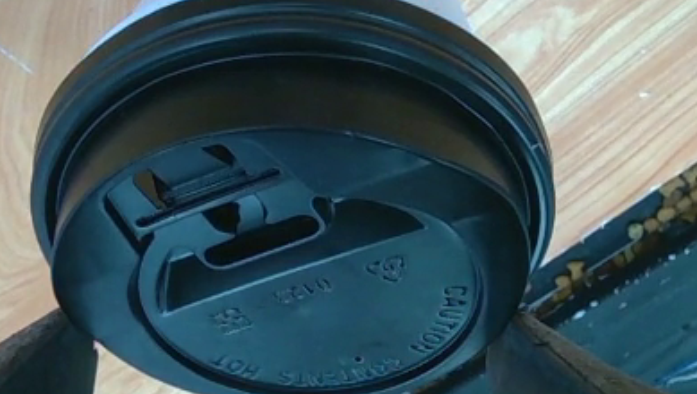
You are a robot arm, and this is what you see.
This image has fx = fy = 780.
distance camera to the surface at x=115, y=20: 24.0 centimetres
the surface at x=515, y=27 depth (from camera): 24.5 centimetres
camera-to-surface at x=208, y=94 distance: 10.3 centimetres
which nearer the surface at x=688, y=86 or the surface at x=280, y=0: The surface at x=280, y=0
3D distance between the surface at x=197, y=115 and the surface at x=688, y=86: 20.6 centimetres
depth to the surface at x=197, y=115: 10.2 centimetres
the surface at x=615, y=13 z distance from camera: 24.2 centimetres
